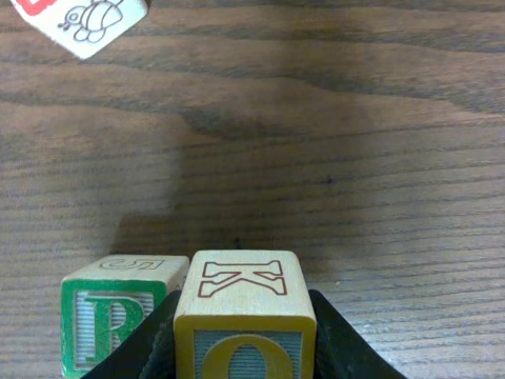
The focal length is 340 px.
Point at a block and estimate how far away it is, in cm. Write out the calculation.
Position in the image: (244, 320)
Endpoints: (175, 314), (314, 314)
Apparent span = 314 - 175 = 139 px
Actual span ~ 2.9 cm
Depth = focal length * actual span / apparent span = 340 * 2.9 / 139 = 7.1 cm
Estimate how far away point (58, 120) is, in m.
0.123
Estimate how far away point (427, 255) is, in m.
0.118
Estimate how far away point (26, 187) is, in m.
0.124
